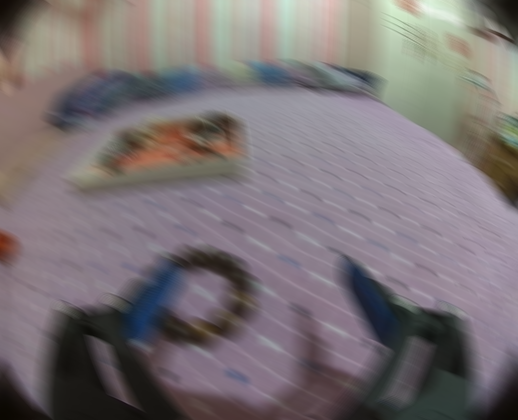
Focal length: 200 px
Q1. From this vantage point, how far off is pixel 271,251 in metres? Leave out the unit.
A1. 0.195

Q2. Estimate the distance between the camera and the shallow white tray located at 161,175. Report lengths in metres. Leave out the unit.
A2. 0.275

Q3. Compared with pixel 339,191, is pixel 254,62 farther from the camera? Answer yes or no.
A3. yes

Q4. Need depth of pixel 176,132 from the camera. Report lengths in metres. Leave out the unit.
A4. 0.454

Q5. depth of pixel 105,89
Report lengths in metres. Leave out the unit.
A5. 0.888

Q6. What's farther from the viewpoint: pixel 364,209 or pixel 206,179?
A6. pixel 206,179

